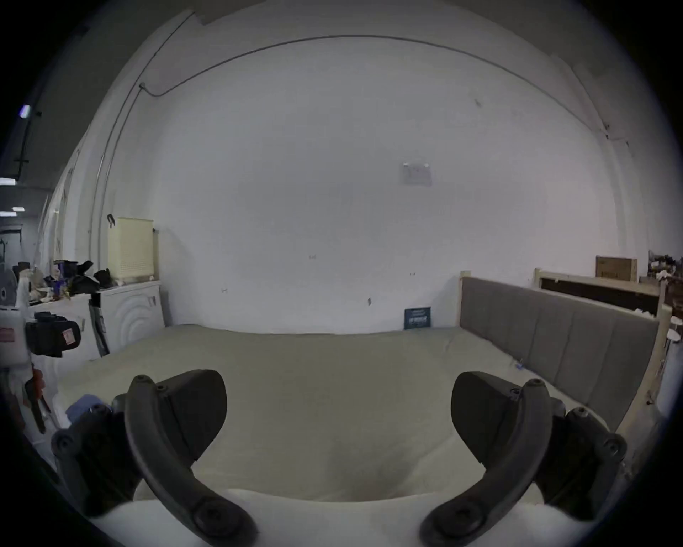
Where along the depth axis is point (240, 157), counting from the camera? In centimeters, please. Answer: 117.2 centimeters
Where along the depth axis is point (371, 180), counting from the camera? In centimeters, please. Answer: 115.1 centimeters
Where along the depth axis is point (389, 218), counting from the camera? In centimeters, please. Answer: 116.6 centimeters
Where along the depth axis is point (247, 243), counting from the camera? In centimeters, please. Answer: 121.1 centimeters
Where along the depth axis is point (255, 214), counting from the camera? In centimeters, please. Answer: 119.6 centimeters
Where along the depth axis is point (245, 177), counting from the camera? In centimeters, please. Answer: 118.0 centimeters
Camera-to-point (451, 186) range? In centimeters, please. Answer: 112.3 centimeters
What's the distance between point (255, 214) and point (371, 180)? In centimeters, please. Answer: 76.9 centimeters
